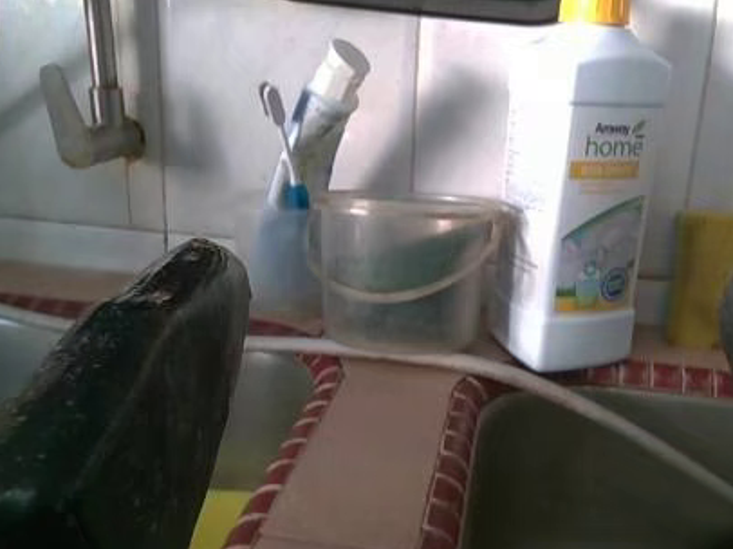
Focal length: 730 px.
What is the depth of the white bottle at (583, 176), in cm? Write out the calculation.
Actual size ≈ 8.4 cm
Edges: (506, 166), (649, 186)
Size in the image = sqrt((649 - 506)^2 + (186 - 166)^2) = 144 px
Distance from the camera = focal length * actual size / size in the image = 730 * 8.4 / 144 = 42.6 cm
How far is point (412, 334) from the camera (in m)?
0.423
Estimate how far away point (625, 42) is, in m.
0.396
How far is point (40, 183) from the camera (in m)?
0.559
